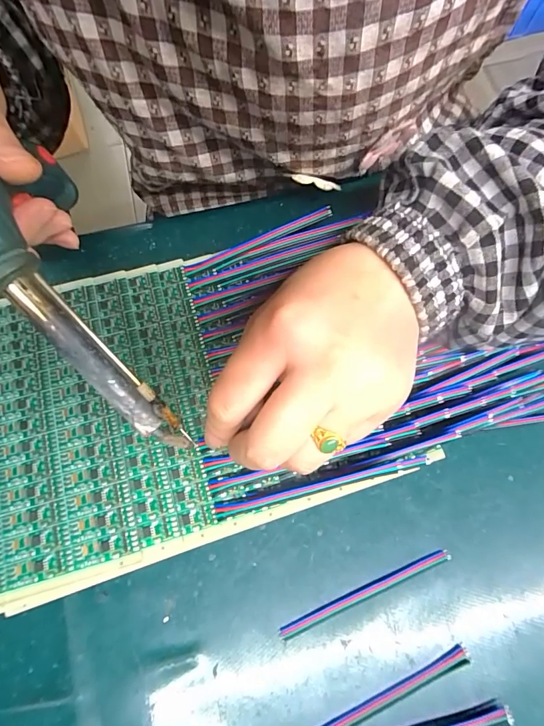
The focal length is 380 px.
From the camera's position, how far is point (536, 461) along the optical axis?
219 mm

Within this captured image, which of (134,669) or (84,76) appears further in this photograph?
(84,76)

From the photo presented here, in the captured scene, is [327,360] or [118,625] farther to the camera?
[118,625]

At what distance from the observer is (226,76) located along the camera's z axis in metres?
0.191

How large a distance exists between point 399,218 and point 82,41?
0.174 m

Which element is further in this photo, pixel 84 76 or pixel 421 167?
pixel 84 76

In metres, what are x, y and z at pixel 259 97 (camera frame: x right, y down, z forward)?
(-0.006, -0.130, 0.196)

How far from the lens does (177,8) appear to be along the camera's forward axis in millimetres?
173

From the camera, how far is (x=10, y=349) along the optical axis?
0.220 meters

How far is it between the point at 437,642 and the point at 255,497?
118 millimetres

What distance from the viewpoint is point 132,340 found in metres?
0.225

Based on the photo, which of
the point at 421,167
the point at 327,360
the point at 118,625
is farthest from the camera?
the point at 118,625

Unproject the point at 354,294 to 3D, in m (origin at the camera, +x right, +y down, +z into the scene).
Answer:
(0.033, -0.027, 0.157)

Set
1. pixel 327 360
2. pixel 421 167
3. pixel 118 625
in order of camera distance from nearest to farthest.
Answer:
pixel 327 360, pixel 421 167, pixel 118 625

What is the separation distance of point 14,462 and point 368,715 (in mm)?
221

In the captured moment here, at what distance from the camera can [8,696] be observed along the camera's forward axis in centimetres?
18.5

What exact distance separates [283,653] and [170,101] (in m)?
0.301

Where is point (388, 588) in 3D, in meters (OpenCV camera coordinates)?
(0.062, 0.120, 0.200)

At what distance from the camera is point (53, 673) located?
0.187 m

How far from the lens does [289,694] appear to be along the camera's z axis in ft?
0.605

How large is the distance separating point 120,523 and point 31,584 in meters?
0.049

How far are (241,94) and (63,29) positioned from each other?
89mm

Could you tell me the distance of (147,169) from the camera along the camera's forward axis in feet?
0.857
